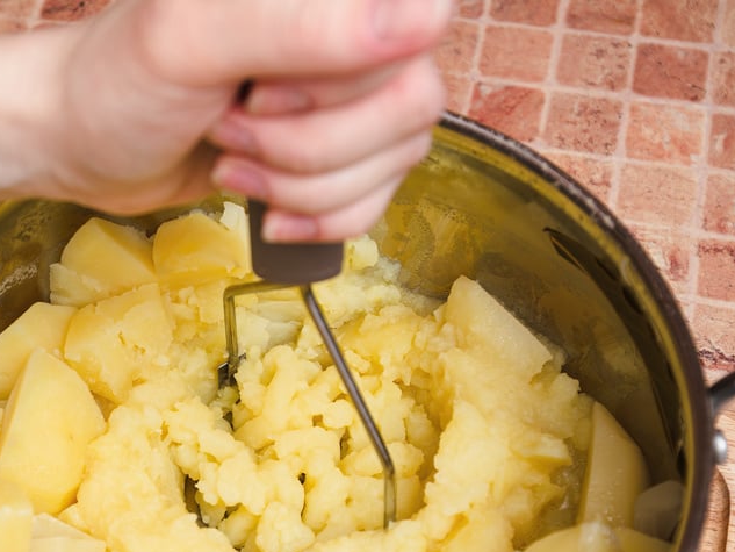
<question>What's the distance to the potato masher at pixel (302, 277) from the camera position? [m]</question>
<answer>Approximately 0.433m.</answer>
